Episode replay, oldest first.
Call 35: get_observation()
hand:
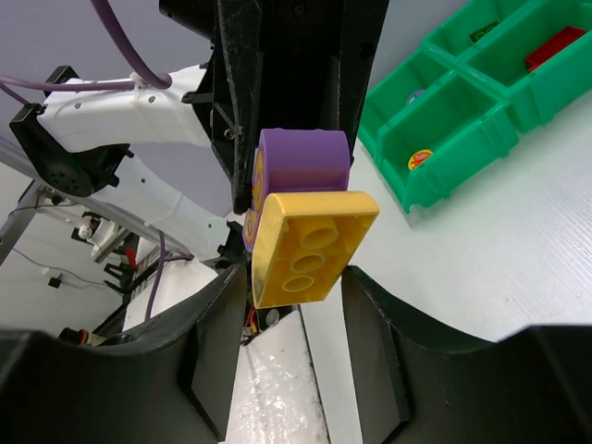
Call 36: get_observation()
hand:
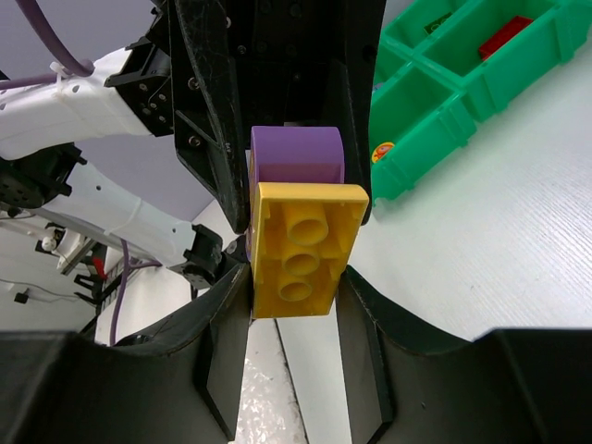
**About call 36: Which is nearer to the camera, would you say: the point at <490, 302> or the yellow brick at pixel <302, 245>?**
the yellow brick at pixel <302, 245>

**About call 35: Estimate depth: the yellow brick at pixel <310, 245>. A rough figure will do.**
12 centimeters

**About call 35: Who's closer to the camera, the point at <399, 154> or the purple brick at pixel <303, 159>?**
the purple brick at pixel <303, 159>

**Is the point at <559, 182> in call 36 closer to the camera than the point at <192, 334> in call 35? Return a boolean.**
false

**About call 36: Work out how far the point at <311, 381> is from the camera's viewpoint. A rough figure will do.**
47 centimeters

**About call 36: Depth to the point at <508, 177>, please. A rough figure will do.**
42 centimeters

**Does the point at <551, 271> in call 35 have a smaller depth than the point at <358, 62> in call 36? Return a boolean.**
false

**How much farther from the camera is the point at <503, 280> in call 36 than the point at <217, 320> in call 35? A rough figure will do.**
27 centimeters

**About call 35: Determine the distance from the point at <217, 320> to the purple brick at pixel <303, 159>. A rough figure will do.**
6 centimeters

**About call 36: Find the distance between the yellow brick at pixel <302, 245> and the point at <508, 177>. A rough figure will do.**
39 centimeters

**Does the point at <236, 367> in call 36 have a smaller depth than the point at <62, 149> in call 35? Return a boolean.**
true

